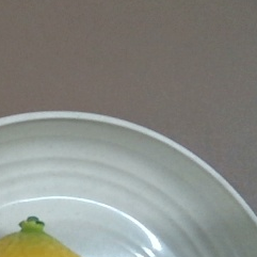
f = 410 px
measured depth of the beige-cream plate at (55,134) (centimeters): 16.0
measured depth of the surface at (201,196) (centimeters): 17.7
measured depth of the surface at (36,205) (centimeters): 15.9
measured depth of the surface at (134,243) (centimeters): 17.2
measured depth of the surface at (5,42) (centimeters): 18.7
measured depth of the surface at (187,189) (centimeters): 17.6
